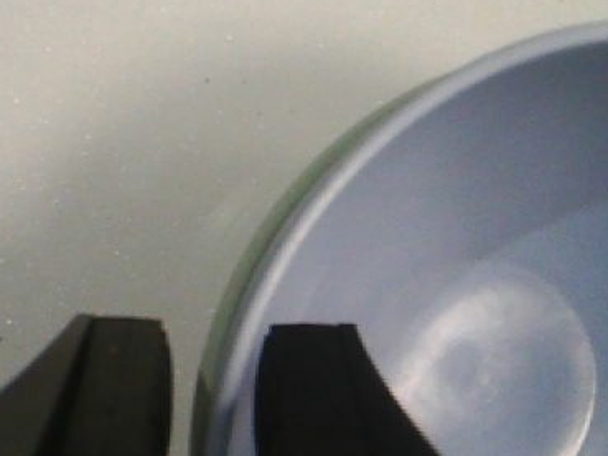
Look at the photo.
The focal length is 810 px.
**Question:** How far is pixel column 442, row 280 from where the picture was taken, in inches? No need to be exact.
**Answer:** 7 in

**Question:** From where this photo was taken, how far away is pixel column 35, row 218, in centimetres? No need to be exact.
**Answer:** 18 cm

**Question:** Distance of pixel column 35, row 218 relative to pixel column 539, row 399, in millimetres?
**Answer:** 116 mm

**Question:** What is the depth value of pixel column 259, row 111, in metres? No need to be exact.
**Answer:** 0.19 m

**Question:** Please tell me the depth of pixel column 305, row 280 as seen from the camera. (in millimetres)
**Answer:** 142 mm

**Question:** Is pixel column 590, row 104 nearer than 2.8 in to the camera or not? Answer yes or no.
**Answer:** no

